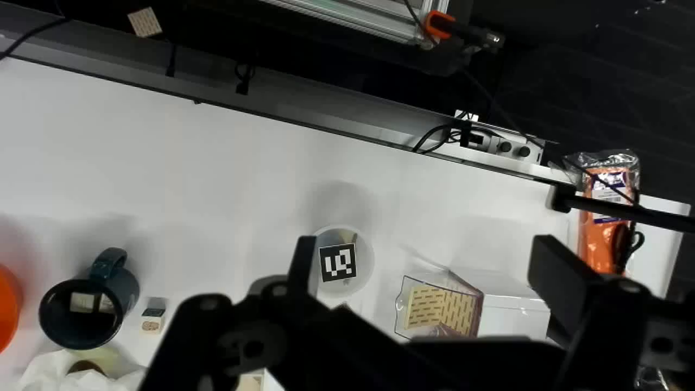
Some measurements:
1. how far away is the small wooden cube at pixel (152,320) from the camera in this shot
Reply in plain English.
The small wooden cube at pixel (152,320) is at a depth of 622 mm.
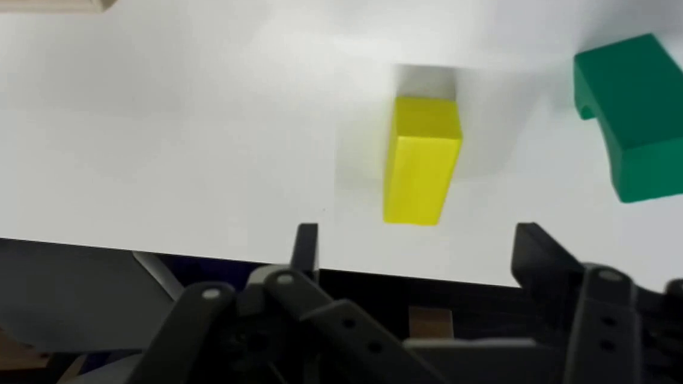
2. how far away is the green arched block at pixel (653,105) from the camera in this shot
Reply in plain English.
The green arched block at pixel (653,105) is at a depth of 156 mm.
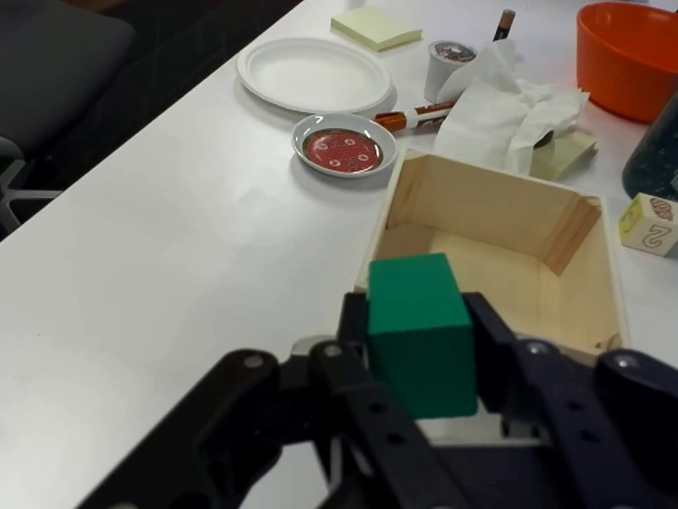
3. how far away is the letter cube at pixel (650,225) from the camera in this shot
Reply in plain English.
The letter cube at pixel (650,225) is at a depth of 380 mm.
